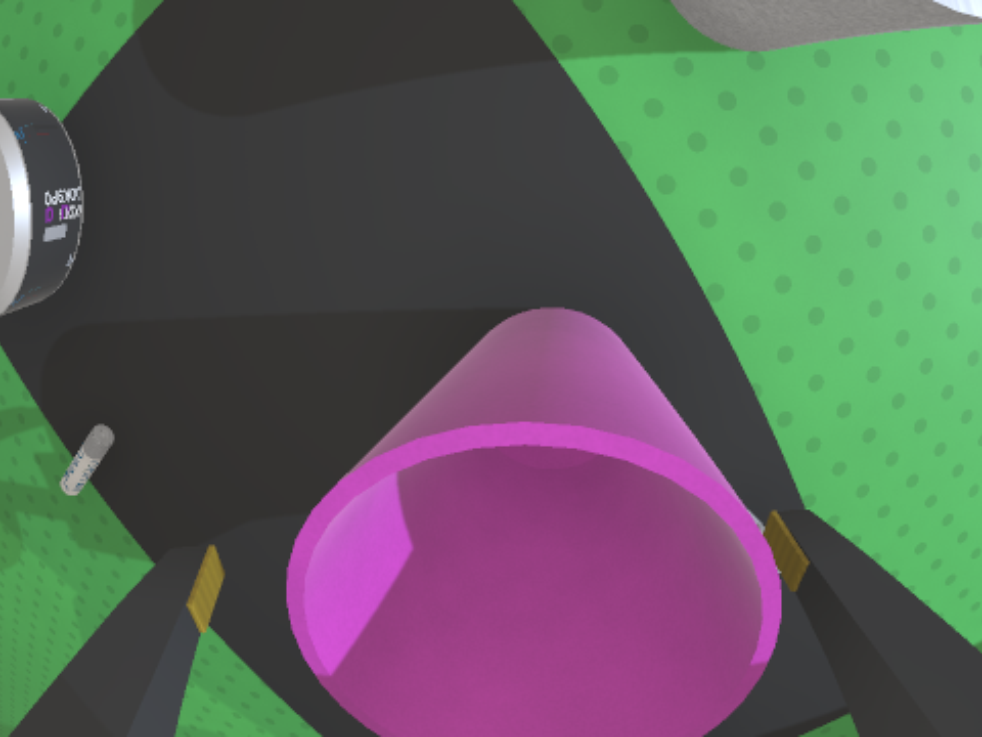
1. Tell me the gap between the fingertips and the cup seen at (537, 555).
A. 2.5 cm
B. 1.3 cm
C. 0.7 cm
D. 4.7 cm
D
2. How far left or right should I steer the arm to line up with the battery seen at (86, 459)?
A. 15.8 cm right
B. 15.8 cm left
B
3. Estimate the straight-line distance from the gripper tips to the point at (43, 160).
A. 34.5 cm
B. 62.4 cm
C. 19.0 cm
D. 10.5 cm
C
4. Which gripper-frame move puts the fingers right at the point at (964, 570)?
A. 20.7 cm right; 7.4 cm down; 3.0 cm forward
B. 20.7 cm left; 7.4 cm up; 3.0 cm forward
C. 20.7 cm right; 7.4 cm up; 3.0 cm forward
D. 20.7 cm left; 7.4 cm down; 3.0 cm forward
A
5. How far away from the viewer does the battery seen at (86, 459) sit?
A. 34.1 cm
B. 21.6 cm
B
